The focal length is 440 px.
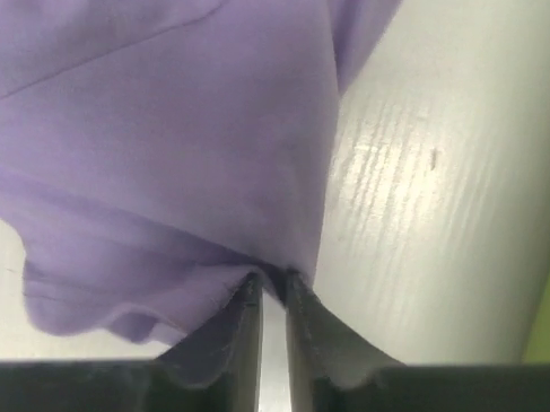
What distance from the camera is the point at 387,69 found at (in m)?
0.179

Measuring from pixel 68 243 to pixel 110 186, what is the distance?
0.097 ft

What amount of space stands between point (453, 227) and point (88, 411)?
18.3 centimetres

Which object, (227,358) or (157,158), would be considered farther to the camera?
(157,158)

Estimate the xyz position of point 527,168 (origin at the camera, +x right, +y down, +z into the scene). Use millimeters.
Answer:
(103, -15, 177)

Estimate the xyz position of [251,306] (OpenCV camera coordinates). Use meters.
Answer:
(-0.006, 0.025, 0.109)

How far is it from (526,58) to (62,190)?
0.188 metres

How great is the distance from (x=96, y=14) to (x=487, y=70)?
0.150 meters

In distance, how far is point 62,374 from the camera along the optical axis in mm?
31

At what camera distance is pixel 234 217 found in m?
0.167

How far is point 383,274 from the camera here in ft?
0.622

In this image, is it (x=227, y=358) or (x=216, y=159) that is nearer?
(x=227, y=358)

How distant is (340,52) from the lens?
0.538 ft

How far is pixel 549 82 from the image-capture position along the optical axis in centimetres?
17.0

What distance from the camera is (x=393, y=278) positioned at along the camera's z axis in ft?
0.623

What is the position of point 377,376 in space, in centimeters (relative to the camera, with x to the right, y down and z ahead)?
(0.8, 1.3, 3.2)

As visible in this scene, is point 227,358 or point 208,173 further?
point 208,173

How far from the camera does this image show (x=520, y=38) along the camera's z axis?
0.171 metres

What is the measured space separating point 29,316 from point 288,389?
0.379ft

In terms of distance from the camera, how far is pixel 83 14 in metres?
0.157

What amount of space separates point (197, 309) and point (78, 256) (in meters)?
0.053
